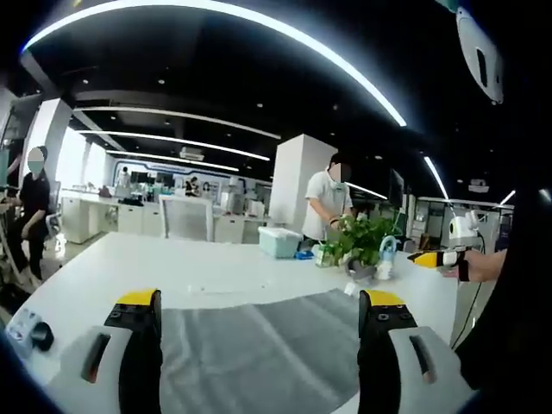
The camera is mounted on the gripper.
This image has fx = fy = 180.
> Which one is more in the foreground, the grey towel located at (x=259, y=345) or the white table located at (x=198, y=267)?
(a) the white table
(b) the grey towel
(b) the grey towel
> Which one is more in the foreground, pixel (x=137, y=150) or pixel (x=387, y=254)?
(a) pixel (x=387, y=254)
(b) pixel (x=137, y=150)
(a) pixel (x=387, y=254)
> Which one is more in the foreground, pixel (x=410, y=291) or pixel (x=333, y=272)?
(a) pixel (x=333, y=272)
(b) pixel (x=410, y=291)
(b) pixel (x=410, y=291)
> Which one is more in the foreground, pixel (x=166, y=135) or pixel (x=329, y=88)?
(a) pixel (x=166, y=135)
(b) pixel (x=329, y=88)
(b) pixel (x=329, y=88)
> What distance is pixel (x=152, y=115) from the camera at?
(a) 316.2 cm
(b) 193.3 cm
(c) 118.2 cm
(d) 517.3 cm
(a) 316.2 cm
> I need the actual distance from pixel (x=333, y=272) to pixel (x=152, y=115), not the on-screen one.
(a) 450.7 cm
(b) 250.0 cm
(a) 450.7 cm
